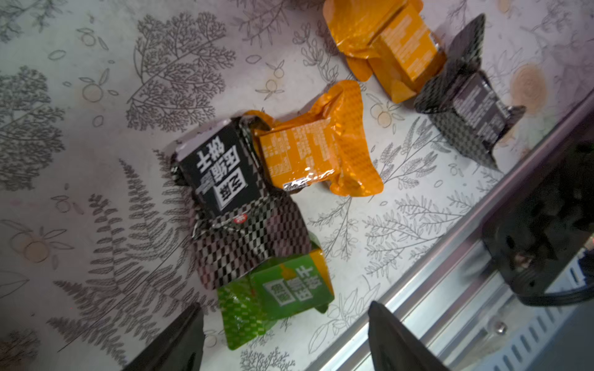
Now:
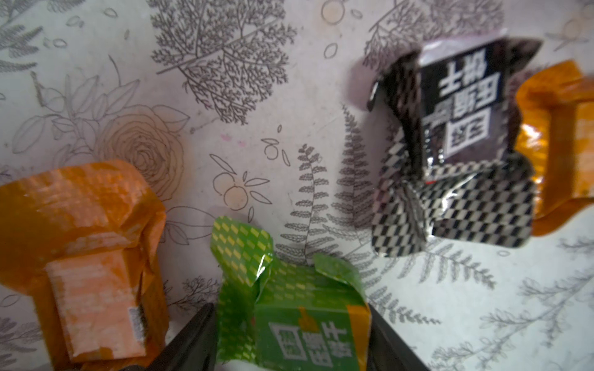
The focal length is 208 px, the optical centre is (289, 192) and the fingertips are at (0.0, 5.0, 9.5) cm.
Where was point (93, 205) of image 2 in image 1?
out of view
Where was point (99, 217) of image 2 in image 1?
out of view
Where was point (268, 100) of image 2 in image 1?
[50, 165]
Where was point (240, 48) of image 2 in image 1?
[13, 130]
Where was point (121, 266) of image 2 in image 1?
out of view
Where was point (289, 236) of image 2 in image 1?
[97, 270]
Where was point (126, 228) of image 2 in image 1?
out of view
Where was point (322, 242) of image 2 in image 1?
[128, 268]
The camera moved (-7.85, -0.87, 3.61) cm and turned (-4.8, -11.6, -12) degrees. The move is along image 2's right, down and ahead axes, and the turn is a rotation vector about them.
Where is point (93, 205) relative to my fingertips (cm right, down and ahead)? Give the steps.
Match in image 1: out of view, so can't triangulate
Estimated depth ≈ 7.7 cm
Right of the camera = (x - centre x) · depth / focal length = (93 - 289) · 7.7 / 208 = -7.3 cm
Down from the camera = (y - centre y) · depth / focal length = (205 - 192) · 7.7 / 208 = 0.5 cm
From the fingertips = (right, down, depth) - fingertips = (-7.3, 0.5, 7.7) - (0.0, 5.0, 9.5) = (-7.3, -4.5, -1.8) cm
Between the fingers? no
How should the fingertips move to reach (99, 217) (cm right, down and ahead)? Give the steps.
Match in image 1: out of view, so can't triangulate
Estimated depth ≈ 7.8 cm
Right of the camera = (x - centre x) · depth / focal length = (99 - 289) · 7.8 / 208 = -7.1 cm
Down from the camera = (y - centre y) · depth / focal length = (217 - 192) · 7.8 / 208 = 0.9 cm
From the fingertips = (right, down, depth) - fingertips = (-7.1, 0.9, 7.8) - (0.0, 5.0, 9.5) = (-7.1, -4.1, -1.7) cm
Between the fingers? no
